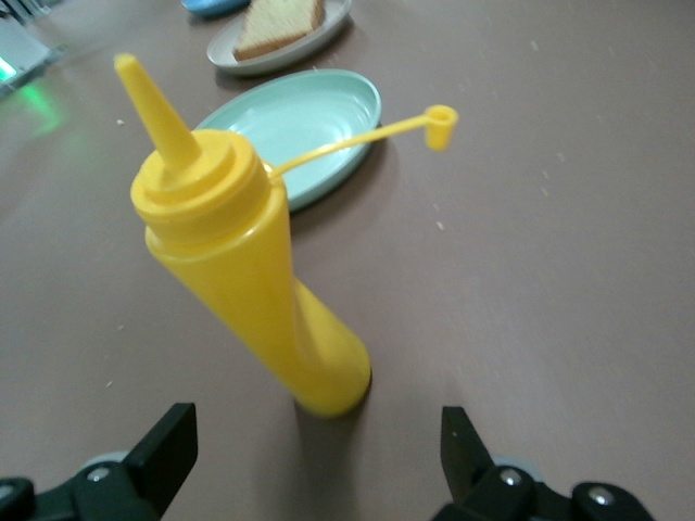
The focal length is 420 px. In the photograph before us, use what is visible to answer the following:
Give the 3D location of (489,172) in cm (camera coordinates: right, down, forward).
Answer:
(9.7, -6.3, 29.2)

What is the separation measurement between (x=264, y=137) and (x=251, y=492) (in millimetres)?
312

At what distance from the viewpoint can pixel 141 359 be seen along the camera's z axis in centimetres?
28.3

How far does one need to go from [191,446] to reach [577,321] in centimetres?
18.3

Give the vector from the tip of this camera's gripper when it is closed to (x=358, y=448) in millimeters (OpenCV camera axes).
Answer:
(15, 31, 39)

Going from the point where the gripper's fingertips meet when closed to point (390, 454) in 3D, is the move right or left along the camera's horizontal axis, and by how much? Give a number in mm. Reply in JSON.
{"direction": "right", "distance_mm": 30}

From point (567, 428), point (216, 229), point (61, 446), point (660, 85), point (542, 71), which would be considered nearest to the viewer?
point (216, 229)

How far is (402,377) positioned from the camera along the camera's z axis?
219 mm

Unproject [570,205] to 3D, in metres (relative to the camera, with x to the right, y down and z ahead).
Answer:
(0.134, -0.034, 0.254)

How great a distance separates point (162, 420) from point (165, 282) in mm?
214

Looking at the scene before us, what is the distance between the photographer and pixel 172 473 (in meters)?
0.128

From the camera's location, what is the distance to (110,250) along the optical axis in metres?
0.378

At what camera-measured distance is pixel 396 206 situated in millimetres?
299

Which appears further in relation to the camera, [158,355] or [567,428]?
[158,355]

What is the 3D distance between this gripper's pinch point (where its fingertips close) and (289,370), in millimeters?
23

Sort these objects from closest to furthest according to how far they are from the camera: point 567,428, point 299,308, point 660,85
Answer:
point 299,308
point 567,428
point 660,85

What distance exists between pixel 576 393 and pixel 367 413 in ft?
0.322

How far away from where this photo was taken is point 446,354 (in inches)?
8.63

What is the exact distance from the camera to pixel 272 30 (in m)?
0.535

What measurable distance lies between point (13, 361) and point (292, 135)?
0.965 feet

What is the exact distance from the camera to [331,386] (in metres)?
0.194

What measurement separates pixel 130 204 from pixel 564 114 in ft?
1.301

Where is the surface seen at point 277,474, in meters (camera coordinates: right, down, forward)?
(-0.036, 0.105, 0.207)

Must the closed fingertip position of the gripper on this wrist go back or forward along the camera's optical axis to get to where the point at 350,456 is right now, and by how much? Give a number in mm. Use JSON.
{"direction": "forward", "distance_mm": 38}

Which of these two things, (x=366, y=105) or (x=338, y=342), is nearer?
(x=338, y=342)

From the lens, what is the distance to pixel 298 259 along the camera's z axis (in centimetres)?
29.7

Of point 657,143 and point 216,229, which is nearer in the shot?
point 216,229
